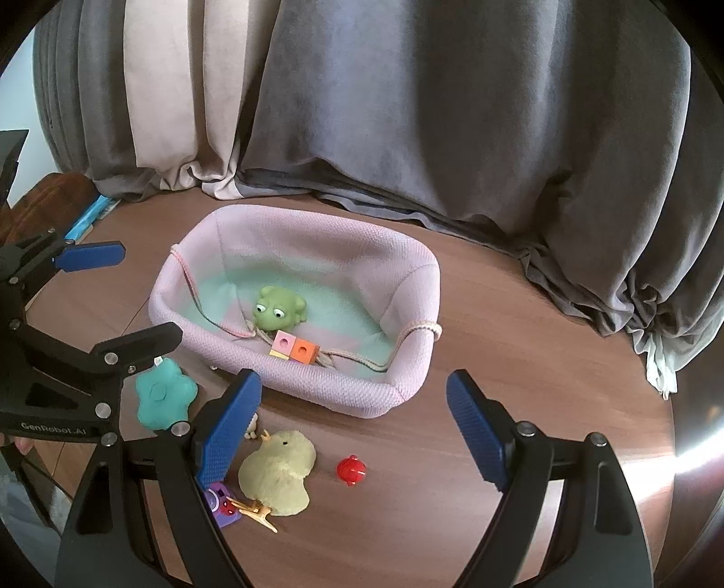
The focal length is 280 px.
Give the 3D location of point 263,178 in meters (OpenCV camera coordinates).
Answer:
(-0.166, -0.211, 0.456)

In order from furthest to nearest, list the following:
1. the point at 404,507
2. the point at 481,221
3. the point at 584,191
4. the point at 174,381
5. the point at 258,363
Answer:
the point at 481,221
the point at 584,191
the point at 174,381
the point at 404,507
the point at 258,363

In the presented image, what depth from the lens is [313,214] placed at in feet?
0.804

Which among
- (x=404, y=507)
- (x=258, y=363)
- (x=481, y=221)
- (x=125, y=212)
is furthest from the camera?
(x=125, y=212)

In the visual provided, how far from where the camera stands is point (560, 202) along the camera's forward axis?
31.1 centimetres

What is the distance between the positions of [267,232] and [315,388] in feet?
0.534

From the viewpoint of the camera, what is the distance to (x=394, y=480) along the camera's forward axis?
209mm

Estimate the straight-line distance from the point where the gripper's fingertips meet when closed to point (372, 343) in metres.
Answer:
0.146

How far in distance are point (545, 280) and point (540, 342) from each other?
0.116 m

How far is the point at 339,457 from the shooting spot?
8.72 inches

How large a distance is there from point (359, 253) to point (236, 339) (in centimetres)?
15.5

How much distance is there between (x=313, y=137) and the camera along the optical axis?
337 mm

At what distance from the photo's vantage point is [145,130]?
0.957ft

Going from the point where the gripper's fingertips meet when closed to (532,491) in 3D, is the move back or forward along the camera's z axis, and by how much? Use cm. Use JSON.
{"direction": "back", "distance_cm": 8.4}

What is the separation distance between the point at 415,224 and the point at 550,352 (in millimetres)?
292

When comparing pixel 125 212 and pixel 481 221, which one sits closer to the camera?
pixel 481 221

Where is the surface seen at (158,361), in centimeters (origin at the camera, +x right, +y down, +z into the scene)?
(-20.6, 7.0, 23.4)

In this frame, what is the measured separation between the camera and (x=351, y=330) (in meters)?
0.286

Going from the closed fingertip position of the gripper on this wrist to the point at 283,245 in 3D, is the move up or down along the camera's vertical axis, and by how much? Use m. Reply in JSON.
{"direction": "up", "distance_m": 0.085}

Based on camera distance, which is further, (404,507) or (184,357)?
(184,357)

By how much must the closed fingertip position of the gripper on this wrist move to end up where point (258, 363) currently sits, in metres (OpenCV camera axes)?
(-0.062, 0.007, 0.037)

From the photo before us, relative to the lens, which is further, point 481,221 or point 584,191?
point 481,221

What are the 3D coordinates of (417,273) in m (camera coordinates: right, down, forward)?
(0.049, -0.017, 0.218)

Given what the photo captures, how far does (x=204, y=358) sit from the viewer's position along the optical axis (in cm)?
17.7

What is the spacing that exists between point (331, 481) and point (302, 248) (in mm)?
220

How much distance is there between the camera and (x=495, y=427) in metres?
0.073

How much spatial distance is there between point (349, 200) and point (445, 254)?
185 millimetres
